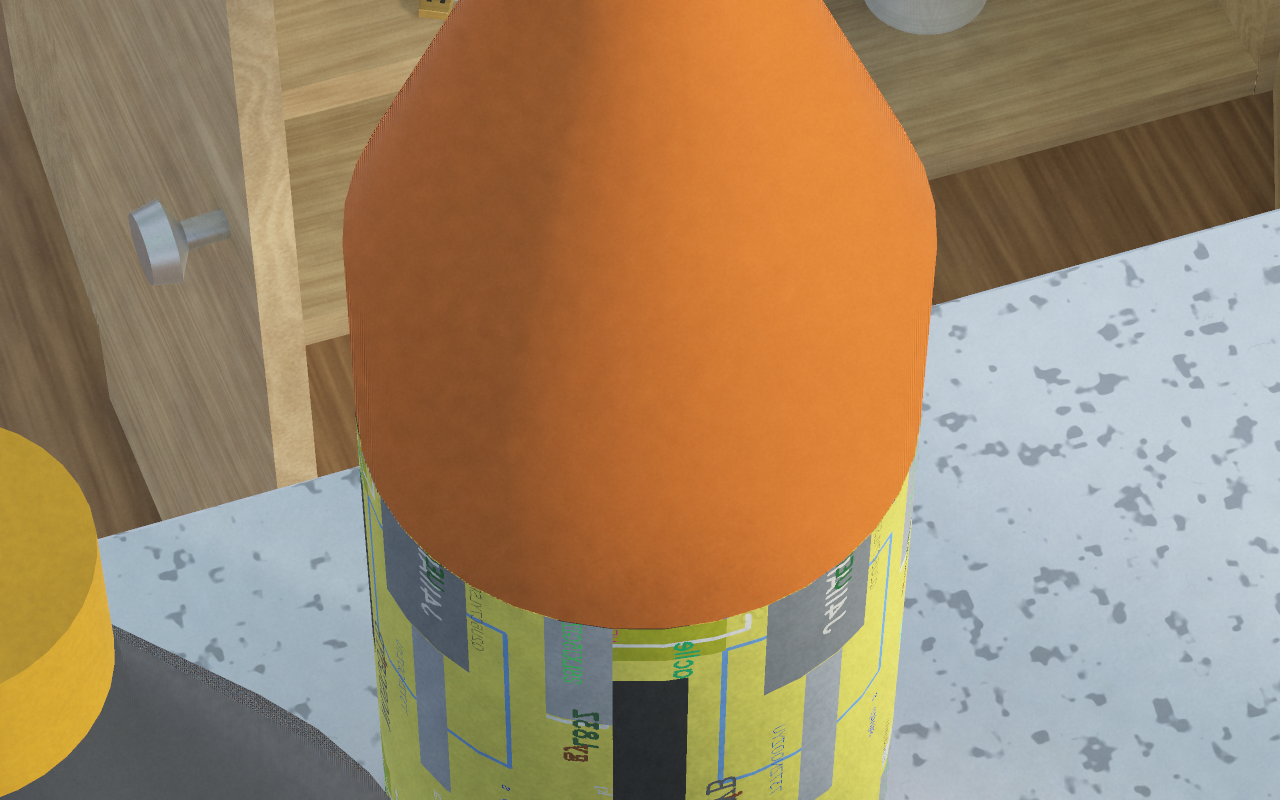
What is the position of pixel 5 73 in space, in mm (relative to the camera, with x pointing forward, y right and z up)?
(1861, -278, 143)

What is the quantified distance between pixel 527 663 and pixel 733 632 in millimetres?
28

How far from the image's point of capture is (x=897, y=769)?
2.336 feet

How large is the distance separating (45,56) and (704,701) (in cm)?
116.2

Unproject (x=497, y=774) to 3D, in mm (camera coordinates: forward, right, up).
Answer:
(585, -20, -52)

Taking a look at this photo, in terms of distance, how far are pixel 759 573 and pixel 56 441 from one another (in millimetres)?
1221

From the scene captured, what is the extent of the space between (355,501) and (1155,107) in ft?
3.733

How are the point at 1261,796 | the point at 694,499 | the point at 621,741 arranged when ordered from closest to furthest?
the point at 694,499 < the point at 621,741 < the point at 1261,796

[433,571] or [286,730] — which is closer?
[286,730]

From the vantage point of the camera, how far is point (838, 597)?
560 millimetres

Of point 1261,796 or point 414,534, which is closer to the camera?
point 414,534

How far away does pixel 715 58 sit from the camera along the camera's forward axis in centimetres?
49.5

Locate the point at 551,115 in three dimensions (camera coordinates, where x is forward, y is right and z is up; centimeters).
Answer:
(49.9, -1.0, 3.3)

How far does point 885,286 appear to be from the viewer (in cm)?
52.6

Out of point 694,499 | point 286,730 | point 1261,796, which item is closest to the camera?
point 286,730

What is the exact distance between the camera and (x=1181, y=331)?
2.525 ft

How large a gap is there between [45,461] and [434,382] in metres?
0.163

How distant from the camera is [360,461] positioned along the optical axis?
1.877ft

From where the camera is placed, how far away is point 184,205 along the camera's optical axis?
1404 mm

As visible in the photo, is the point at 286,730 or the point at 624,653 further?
the point at 624,653

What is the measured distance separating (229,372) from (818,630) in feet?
2.875

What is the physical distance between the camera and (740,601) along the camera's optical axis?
54.7cm

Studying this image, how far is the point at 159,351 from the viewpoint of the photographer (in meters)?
1.566
